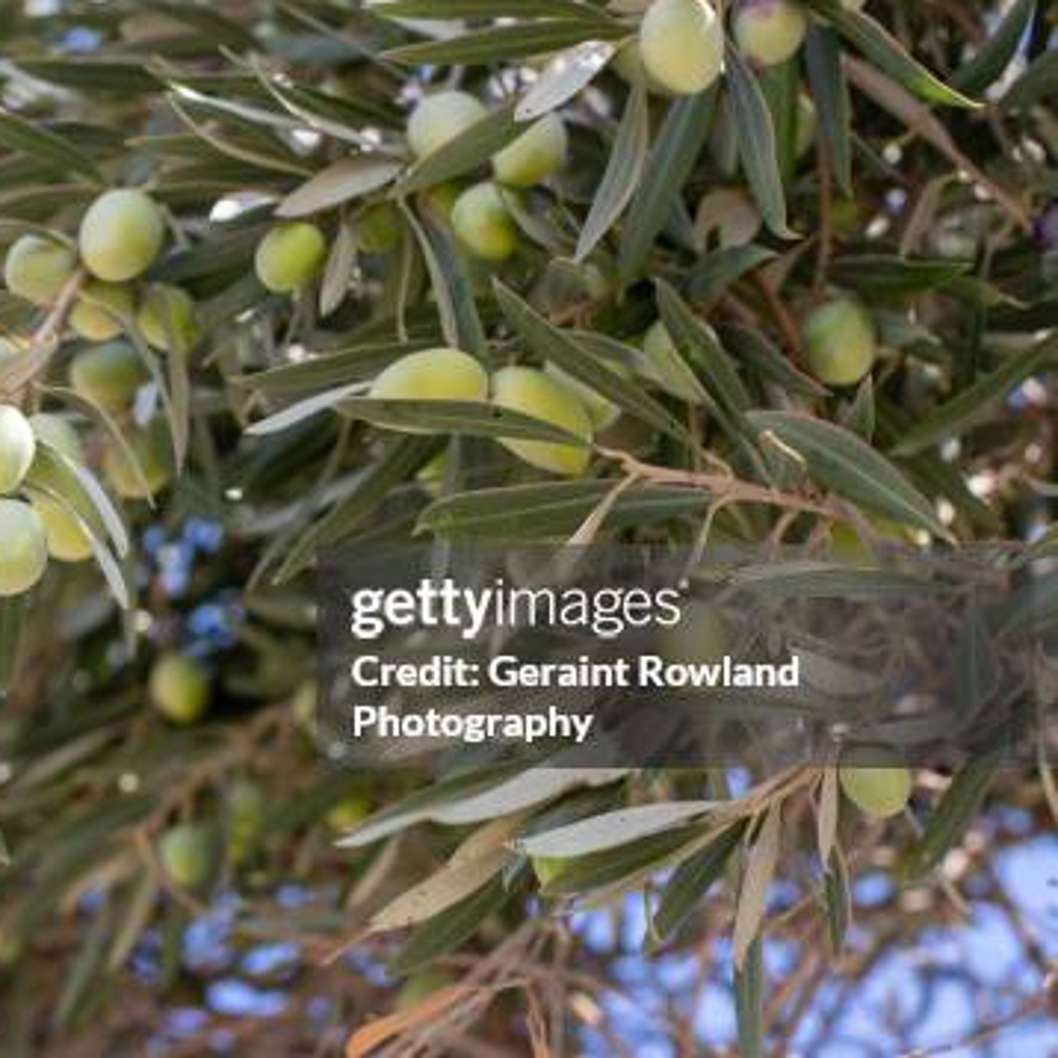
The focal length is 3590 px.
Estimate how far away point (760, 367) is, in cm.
77.8
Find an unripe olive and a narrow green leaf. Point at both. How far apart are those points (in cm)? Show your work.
Unripe olive: at (432, 376), depth ≈ 73.3 cm
Narrow green leaf: at (586, 364), depth ≈ 73.4 cm
Offset in the image plane ≈ 3.2 cm
Depth offset = 73.4 − 73.3 = 0.1 cm
Straight-line distance = √(offset in the image plane² + depth offset²) = √(3.2² + 0.1²) = 3.2 cm
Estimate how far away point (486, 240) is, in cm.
77.4
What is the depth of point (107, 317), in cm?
80.1
